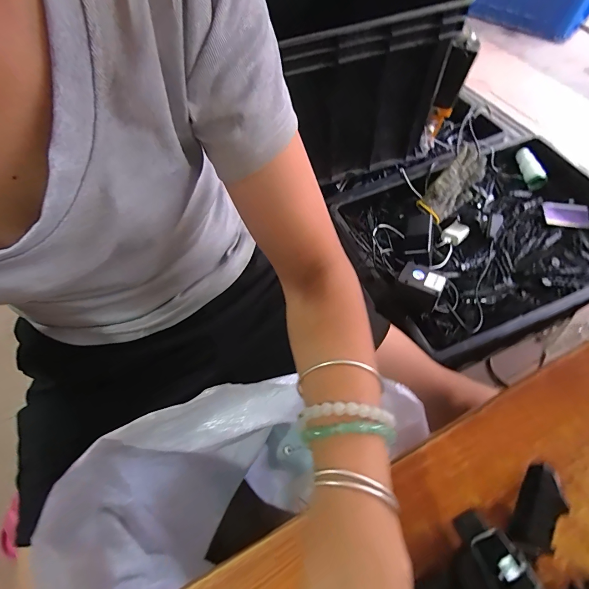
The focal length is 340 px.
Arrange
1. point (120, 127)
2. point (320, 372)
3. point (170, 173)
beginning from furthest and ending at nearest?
point (320, 372), point (170, 173), point (120, 127)

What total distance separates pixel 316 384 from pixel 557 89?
1.97 metres

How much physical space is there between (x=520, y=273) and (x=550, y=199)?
10.77 inches

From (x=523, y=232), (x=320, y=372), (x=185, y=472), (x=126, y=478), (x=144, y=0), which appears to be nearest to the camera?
(x=144, y=0)

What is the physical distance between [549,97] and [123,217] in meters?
1.99

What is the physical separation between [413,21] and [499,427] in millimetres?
632

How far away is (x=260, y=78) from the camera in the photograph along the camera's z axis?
198 mm

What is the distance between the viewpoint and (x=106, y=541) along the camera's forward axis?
1.031 feet

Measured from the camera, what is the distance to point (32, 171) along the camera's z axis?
6.84 inches

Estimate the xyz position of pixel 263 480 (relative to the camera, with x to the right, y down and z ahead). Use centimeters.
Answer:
(-5.0, 30.2, 54.5)

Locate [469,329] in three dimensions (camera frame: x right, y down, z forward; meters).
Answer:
(0.325, 0.065, 0.623)

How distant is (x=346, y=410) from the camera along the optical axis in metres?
0.20

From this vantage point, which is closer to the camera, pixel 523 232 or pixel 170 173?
pixel 170 173

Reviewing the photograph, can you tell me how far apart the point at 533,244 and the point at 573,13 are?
1.65 m

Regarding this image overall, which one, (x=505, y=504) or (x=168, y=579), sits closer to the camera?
(x=505, y=504)

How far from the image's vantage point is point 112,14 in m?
0.15

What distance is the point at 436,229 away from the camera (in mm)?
767

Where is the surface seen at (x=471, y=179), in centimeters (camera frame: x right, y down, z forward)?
(41.7, -27.0, 78.9)

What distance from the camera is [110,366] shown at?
0.40 m

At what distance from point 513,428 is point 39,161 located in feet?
1.15

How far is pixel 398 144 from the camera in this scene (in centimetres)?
77.2

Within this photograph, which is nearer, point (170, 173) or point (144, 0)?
point (144, 0)

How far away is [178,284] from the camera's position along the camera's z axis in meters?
0.32
